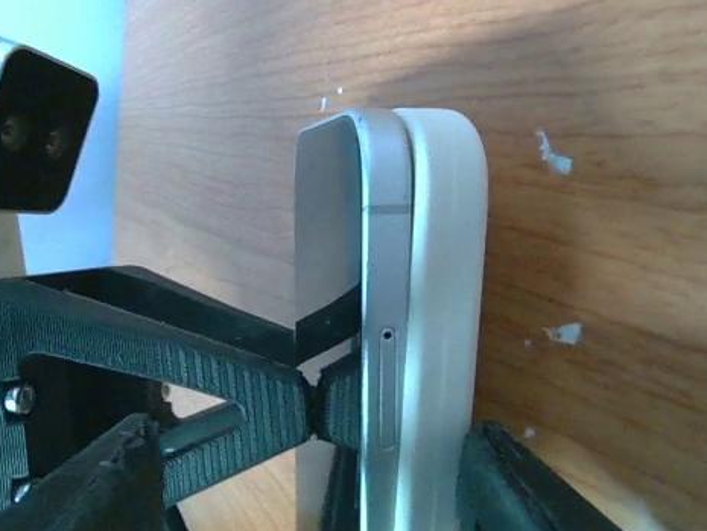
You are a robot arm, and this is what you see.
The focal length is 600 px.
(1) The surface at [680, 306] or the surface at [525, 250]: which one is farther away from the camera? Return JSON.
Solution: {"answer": "surface at [525, 250]"}
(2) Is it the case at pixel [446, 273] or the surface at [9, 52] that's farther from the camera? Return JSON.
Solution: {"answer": "surface at [9, 52]"}
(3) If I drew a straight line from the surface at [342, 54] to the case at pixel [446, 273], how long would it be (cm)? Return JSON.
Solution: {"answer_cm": 10.0}
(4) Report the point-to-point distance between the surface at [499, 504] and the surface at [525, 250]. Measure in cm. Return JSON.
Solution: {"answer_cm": 4.9}
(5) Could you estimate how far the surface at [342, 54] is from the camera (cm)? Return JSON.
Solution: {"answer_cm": 17.0}
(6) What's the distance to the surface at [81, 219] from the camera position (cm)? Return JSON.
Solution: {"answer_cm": 55.7}
